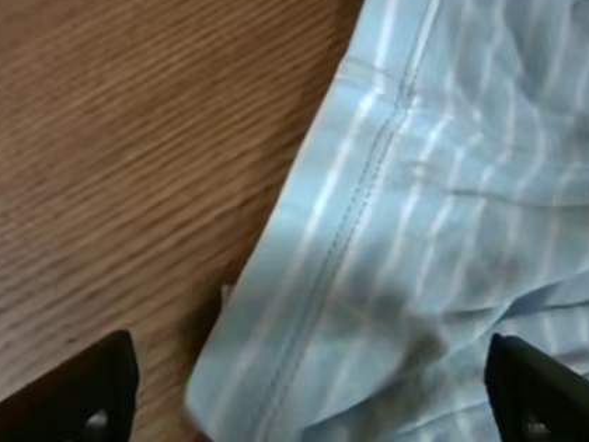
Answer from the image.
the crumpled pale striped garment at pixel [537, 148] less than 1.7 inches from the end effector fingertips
No.
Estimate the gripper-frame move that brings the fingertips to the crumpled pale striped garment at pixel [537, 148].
Right 2.6 inches, up 1.0 inches, forward 2.4 inches.
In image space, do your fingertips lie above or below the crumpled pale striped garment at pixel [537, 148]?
Below.
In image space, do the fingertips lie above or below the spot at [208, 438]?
Above.
